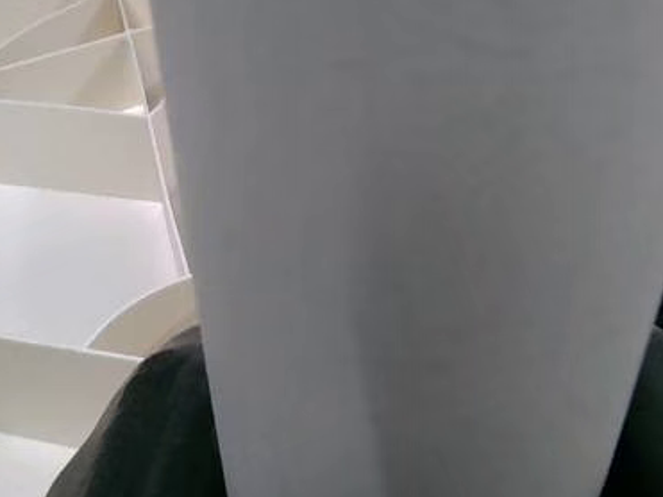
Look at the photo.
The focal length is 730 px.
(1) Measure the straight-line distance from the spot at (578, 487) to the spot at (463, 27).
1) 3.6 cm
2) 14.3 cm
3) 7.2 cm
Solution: 1
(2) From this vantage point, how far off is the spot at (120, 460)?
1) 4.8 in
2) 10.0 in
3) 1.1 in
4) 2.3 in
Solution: 4
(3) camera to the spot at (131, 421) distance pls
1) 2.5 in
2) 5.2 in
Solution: 1
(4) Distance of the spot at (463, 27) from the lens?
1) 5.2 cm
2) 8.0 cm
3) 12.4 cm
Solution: 1
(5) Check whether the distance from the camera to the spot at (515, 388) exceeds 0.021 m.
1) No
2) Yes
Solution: 2
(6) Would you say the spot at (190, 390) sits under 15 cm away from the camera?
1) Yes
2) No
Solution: 1
